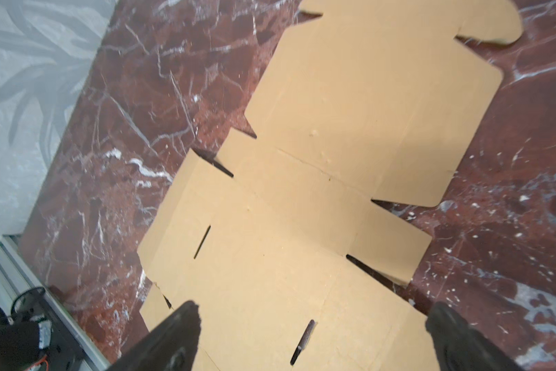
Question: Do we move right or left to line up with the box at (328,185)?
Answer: right

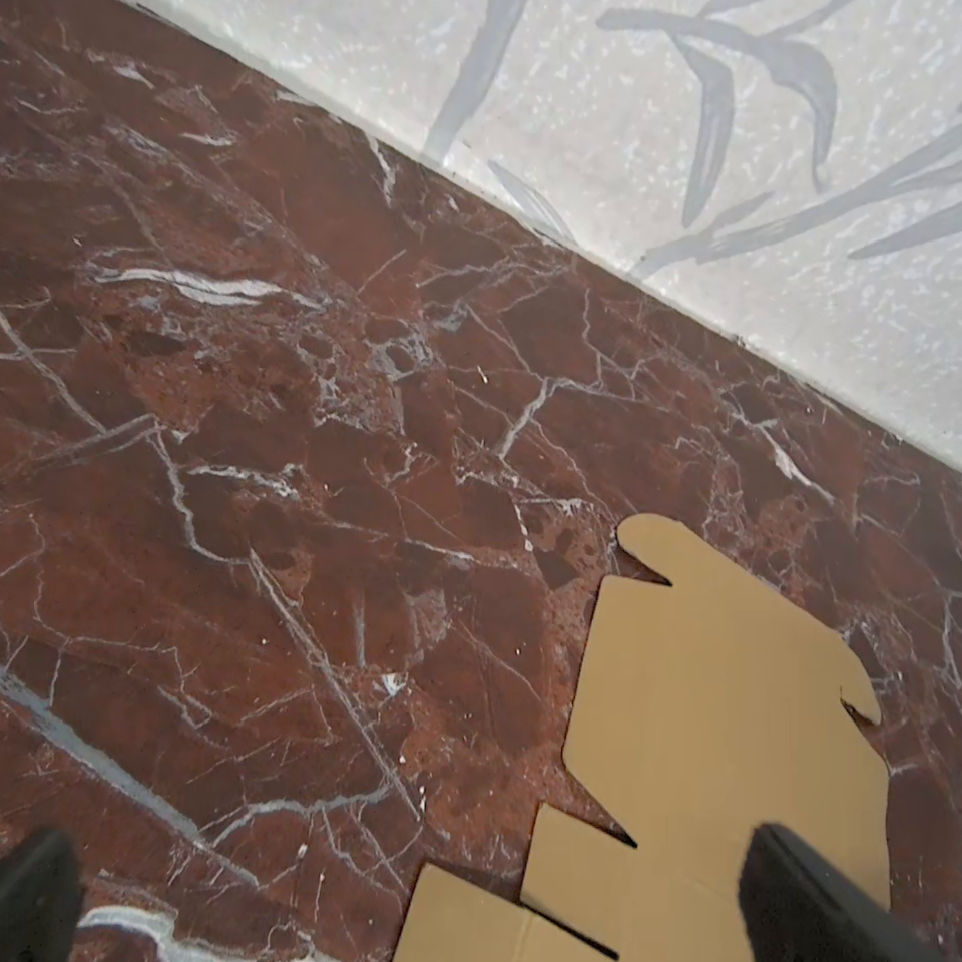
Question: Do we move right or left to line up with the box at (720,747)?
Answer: right

